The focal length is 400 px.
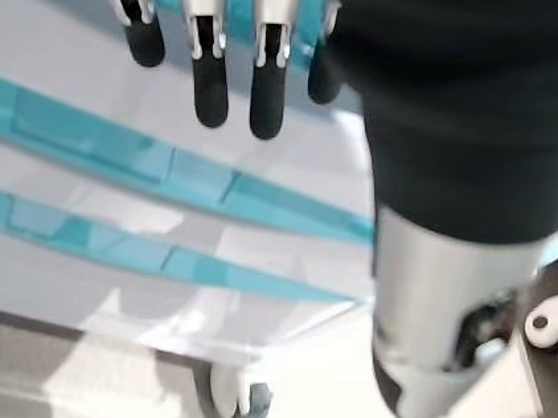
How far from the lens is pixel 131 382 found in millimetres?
504

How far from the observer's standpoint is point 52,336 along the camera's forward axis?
18.86 inches

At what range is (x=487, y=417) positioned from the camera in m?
0.818

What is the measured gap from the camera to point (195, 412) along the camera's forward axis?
20.85 inches

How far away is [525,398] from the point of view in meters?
0.905

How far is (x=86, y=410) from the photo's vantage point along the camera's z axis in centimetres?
46.7
